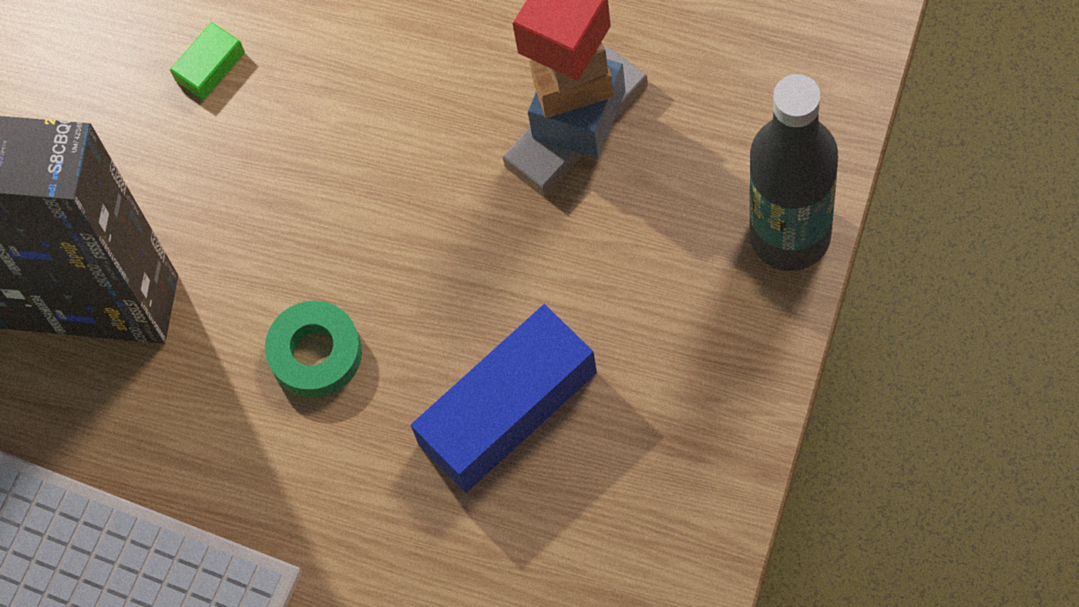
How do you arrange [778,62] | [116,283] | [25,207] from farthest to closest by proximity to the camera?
[778,62] → [116,283] → [25,207]

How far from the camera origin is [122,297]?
1.73m

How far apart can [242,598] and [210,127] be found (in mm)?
374

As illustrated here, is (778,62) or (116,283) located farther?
(778,62)

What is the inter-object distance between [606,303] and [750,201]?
0.14 metres

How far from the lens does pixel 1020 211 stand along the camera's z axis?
2.65 metres

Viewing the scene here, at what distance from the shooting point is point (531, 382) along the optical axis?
1.73 metres

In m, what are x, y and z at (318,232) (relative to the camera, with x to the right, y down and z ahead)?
(-0.164, -0.053, 1.836)

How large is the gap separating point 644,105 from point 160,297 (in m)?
0.39

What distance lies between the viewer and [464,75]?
6.147ft

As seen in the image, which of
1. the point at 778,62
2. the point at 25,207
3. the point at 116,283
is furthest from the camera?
the point at 778,62

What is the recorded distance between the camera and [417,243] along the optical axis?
1.83m

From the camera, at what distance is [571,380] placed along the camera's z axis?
1.75m

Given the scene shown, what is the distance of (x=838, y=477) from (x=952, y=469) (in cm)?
11.8

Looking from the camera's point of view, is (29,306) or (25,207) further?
(29,306)

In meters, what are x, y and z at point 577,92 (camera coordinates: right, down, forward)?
(0.027, -0.151, 1.757)

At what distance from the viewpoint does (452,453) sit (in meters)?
1.72

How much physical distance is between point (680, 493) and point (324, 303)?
29.4cm

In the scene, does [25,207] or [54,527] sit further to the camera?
[54,527]

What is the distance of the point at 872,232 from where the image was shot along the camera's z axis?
8.707ft

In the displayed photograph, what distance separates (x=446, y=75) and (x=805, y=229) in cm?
32.1

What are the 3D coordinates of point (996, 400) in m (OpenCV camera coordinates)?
(0.477, 0.101, 2.575)

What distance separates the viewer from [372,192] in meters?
1.84
